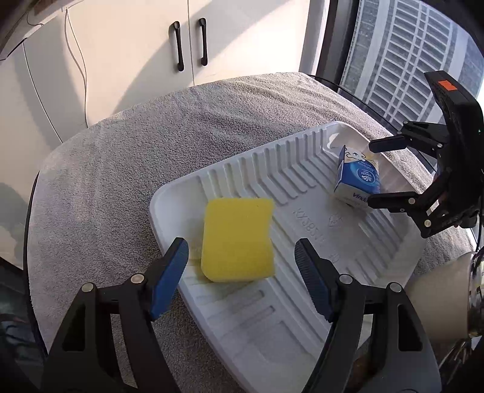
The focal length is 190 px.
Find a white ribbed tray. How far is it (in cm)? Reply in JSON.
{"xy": [302, 302], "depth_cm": 12.7}
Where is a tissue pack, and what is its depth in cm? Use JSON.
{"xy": [358, 178], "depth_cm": 17.0}
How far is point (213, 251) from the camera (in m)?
0.126
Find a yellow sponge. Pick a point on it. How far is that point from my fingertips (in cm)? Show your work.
Where the fingertips would meet: at (240, 241), depth ~ 13.1 cm
Yellow sponge: at (237, 239), depth ~ 13.2 cm
Ahead = object depth - fingertip depth = 13.2 - 13.1 = 0.1 cm
Right of the fingertips ~ -0.2 cm
Down from the fingertips ~ -0.1 cm
Total distance = sqrt(ahead**2 + right**2 + down**2) = sqrt(0.1**2 + (-0.2)**2 + (-0.1)**2) = 0.2 cm
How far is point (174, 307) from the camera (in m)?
0.123
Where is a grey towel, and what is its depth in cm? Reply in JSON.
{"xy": [121, 166], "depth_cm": 20.7}
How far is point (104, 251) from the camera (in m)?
0.143
